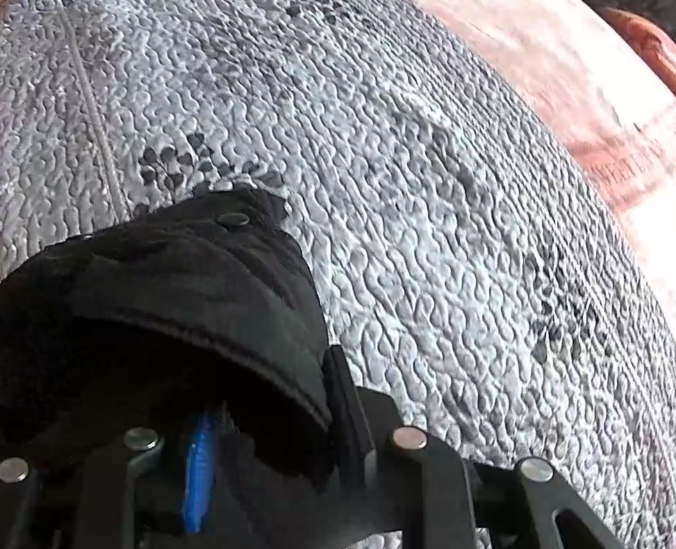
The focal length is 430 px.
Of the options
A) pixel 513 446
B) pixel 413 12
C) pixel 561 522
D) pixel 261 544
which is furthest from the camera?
pixel 413 12

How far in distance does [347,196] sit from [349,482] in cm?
40.0

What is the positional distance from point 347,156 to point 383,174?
0.05 m

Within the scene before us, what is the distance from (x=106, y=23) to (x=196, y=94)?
0.732 feet

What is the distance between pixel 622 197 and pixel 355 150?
490mm

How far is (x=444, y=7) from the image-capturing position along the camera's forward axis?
2.359 ft

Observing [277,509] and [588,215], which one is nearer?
[277,509]

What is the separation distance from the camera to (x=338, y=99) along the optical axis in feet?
1.70

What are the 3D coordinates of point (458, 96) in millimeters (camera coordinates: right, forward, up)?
(189, 583, 261)

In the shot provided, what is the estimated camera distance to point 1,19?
0.44m

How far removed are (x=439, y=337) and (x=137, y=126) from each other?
1.344 ft

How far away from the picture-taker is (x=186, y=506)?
66mm

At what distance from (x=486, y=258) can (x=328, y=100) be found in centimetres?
27.5

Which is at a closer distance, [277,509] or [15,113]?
[277,509]

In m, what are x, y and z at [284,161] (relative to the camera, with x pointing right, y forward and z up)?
(-0.058, 0.458, 0.125)

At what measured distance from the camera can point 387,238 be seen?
44.4cm

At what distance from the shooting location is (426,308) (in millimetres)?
422

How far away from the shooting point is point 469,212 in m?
0.49

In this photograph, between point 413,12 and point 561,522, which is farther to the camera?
point 413,12

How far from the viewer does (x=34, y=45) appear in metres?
0.47

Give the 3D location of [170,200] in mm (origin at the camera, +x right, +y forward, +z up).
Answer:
(-170, 408, 76)

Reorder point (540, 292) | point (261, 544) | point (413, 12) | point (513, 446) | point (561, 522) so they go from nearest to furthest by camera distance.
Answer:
1. point (561, 522)
2. point (261, 544)
3. point (513, 446)
4. point (540, 292)
5. point (413, 12)

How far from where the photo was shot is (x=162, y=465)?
0.243 ft
